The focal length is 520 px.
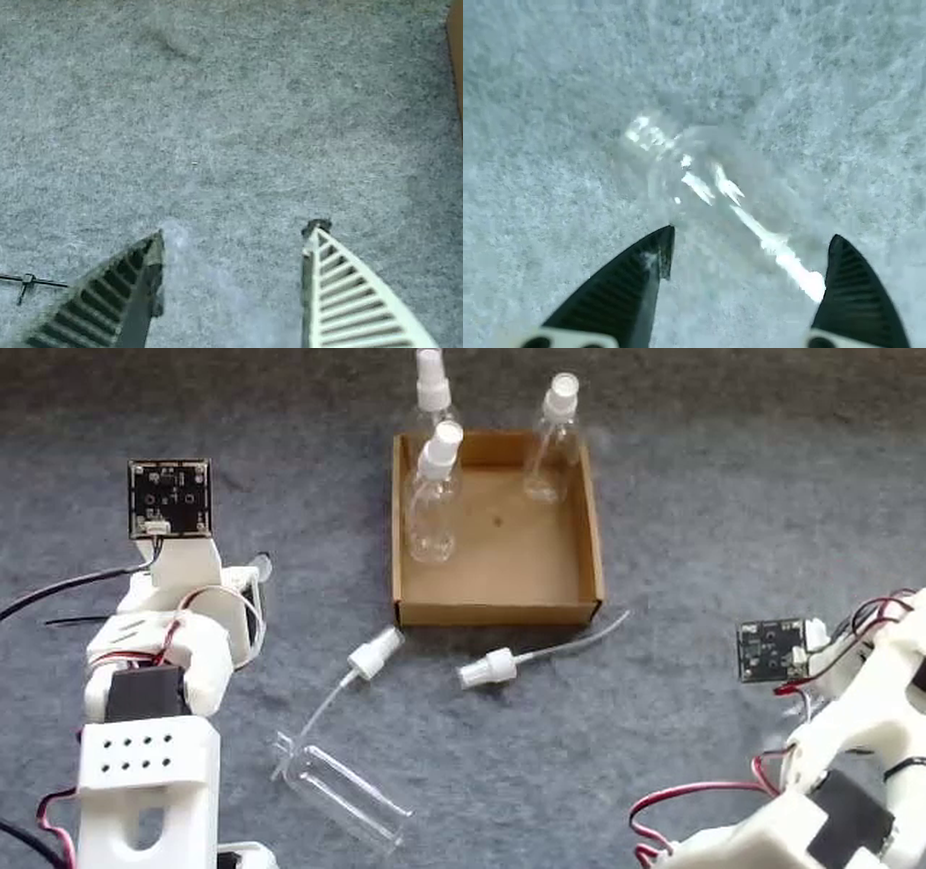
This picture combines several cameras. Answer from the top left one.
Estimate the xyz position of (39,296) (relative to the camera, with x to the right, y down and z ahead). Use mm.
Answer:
(-83, 53, 220)

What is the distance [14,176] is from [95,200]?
4.3 centimetres

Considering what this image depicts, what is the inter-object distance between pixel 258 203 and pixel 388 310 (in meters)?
0.14

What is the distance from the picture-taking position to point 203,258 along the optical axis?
0.740 ft

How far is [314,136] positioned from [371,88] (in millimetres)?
38

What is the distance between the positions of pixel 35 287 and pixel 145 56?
0.13m

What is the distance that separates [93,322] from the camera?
0.10 m

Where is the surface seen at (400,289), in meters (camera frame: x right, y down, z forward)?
(0.068, 0.047, 0.221)

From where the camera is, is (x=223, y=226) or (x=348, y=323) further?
(x=223, y=226)

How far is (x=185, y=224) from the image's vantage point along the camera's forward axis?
0.23 metres

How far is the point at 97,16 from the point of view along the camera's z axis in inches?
11.01

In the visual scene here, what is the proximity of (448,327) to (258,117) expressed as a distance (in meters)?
0.12

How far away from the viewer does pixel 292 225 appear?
231 millimetres

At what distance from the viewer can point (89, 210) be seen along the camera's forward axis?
0.771 ft

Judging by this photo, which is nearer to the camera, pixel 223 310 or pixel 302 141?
pixel 223 310

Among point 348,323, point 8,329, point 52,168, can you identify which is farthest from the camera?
point 52,168

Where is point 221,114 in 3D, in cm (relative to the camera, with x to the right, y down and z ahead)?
(-0.5, -2.9, 25.3)

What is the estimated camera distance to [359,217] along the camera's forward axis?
23.2cm

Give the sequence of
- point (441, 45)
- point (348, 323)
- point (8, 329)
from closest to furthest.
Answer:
point (348, 323) < point (8, 329) < point (441, 45)

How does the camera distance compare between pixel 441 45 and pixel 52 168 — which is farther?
pixel 441 45

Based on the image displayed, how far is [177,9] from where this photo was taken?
280 mm

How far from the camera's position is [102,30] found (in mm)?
276

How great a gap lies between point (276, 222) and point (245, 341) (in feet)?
0.17
